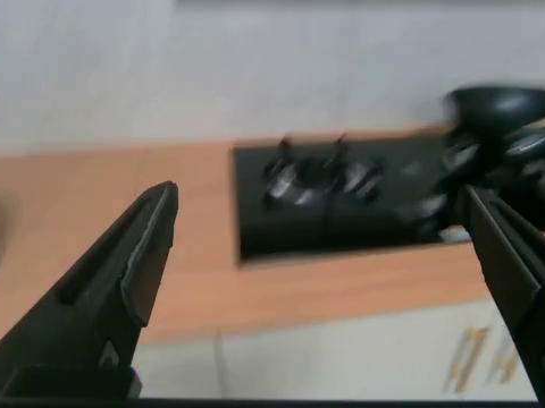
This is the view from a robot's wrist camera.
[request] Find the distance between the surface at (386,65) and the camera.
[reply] Approx. 36 in
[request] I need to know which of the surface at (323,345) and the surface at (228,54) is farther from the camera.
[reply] The surface at (228,54)
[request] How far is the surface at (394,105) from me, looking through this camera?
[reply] Approx. 39 in
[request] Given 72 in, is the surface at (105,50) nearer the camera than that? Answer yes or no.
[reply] Yes
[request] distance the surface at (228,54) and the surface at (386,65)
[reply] Approx. 16 in
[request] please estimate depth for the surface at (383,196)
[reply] Approx. 25 in
